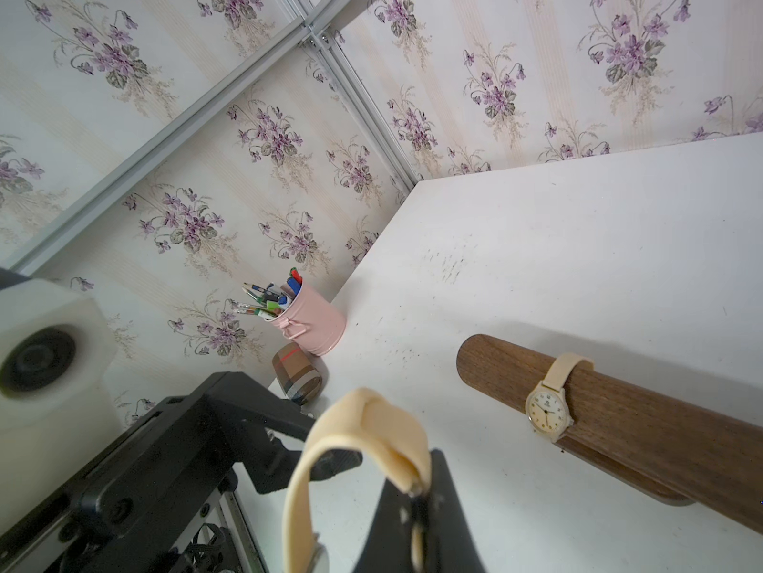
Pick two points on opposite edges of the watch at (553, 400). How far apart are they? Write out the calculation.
Real span ≈ 6.3 cm
Edges: (542, 434), (569, 353)
Span in pixels = √((569 − 542)² + (434 − 353)²) = 85 px
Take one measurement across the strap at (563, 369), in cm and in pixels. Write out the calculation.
Real span ≈ 3.9 cm
Edges: (542, 384), (583, 357)
Span in pixels = √((583 − 542)² + (384 − 357)²) = 49 px
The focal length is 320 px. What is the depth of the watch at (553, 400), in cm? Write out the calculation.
Distance from the camera = focal length × real span / span in pixels = 320 × 6.3 / 85 = 23.7 cm
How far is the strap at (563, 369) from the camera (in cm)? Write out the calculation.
Distance from the camera = focal length × real span / span in pixels = 320 × 3.9 / 49 = 25.5 cm
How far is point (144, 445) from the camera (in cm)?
13.4
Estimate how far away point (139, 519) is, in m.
0.127
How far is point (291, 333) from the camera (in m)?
0.566
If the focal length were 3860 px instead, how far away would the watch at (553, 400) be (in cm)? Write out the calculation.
Distance from the camera = focal length × real span / span in pixels = 3860 × 6.3 / 85 = 286.1 cm
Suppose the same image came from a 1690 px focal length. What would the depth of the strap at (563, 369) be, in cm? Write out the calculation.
Distance from the camera = focal length × real span / span in pixels = 1690 × 3.9 / 49 = 134.5 cm
